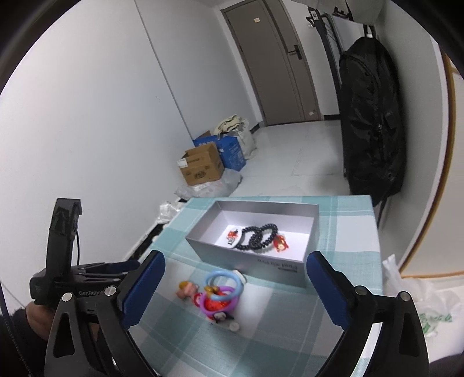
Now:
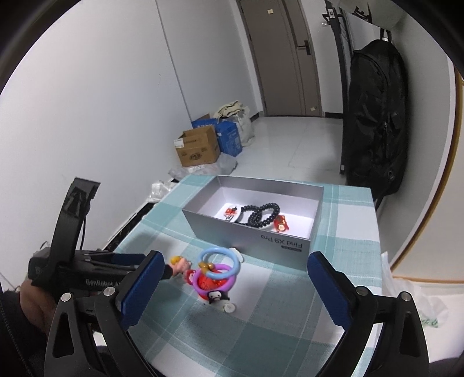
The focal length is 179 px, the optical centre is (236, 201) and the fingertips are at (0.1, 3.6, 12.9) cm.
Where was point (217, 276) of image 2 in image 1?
[221, 298]
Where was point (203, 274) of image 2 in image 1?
[209, 297]
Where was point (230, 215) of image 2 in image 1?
[232, 238]
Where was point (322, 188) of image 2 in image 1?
[317, 205]
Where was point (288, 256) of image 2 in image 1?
[287, 275]
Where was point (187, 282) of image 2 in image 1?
[194, 305]
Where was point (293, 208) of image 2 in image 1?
[291, 227]
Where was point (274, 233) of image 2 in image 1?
[271, 256]
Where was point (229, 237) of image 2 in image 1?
[231, 261]
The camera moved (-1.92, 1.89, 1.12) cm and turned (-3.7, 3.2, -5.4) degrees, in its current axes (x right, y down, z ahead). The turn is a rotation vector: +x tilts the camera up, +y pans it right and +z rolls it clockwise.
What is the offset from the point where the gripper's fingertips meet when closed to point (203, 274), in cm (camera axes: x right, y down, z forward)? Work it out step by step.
Same point in image 1: (209, 297)
Lens distortion: too large to triangulate
Depth ≈ 21.9 cm
Right of the camera ≈ -4.3 cm
Down from the camera ≈ 9.7 cm
Offset = (right, down, depth) - fingertips = (-4.3, 9.7, 21.9) - (0.1, 3.6, 12.9) = (-4.4, 6.1, 9.0) cm
Would closing now pinch that exact spot? no
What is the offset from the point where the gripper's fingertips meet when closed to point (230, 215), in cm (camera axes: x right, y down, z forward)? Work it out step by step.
Same point in image 1: (232, 238)
Lens distortion: too large to triangulate
Depth ≈ 29.5 cm
Right of the camera = (x - centre x) * depth / focal length = (230 - 236) * 29.5 / 179 = -1.0 cm
Down from the camera = (y - centre y) * depth / focal length = (215 - 201) * 29.5 / 179 = 2.3 cm
Offset = (right, down, depth) - fingertips = (-1.0, 2.3, 29.5) - (0.1, 3.6, 12.9) = (-1.1, -1.3, 16.6) cm
Would closing now pinch that exact spot? no
